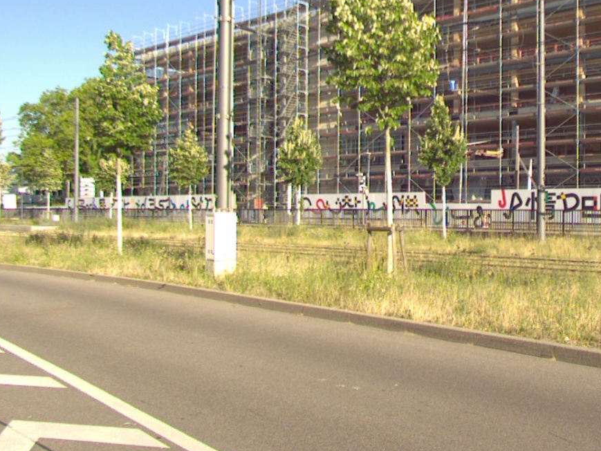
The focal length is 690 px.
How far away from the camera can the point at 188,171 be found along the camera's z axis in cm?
4479

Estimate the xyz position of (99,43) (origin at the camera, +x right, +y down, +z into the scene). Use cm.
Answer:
(-541, -489, 2000)

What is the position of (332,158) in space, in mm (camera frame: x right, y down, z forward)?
(2968, -5820, 61934)

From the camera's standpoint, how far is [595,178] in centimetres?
4443

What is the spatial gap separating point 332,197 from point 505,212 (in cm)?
2486

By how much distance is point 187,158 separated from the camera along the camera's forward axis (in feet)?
146

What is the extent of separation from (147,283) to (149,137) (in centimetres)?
869

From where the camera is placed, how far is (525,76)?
169 feet

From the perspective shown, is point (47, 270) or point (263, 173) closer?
point (47, 270)

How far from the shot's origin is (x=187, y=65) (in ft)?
268

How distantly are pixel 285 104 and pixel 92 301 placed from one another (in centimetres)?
5921

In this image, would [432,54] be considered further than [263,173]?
No

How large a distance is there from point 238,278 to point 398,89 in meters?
4.24

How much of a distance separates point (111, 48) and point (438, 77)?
435 inches

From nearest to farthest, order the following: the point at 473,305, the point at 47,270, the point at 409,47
the point at 473,305 → the point at 409,47 → the point at 47,270

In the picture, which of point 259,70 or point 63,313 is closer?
point 63,313

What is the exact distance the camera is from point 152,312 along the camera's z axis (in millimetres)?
10174

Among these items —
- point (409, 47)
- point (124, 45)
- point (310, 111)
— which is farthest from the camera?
point (310, 111)

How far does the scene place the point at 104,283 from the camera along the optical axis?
47.6ft

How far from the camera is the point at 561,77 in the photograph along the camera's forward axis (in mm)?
51305

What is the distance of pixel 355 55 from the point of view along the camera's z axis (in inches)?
469

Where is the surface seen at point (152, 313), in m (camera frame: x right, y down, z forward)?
(-1.98, 1.17, 10.01)

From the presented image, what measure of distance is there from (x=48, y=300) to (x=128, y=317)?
271 centimetres
